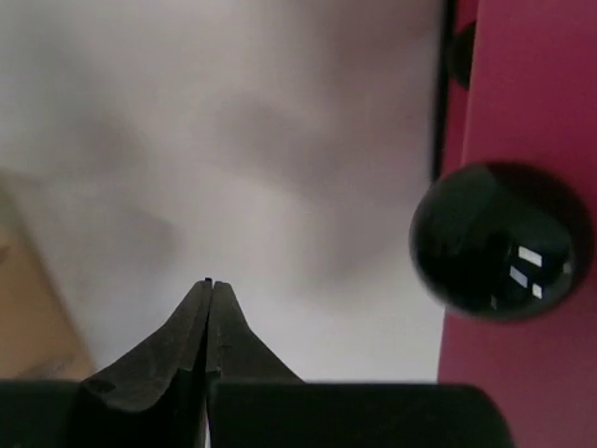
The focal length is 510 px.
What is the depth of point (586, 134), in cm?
9.4
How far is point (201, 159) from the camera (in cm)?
18.6
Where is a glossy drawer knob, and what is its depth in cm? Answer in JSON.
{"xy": [499, 234], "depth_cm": 9.1}
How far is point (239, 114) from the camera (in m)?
0.19
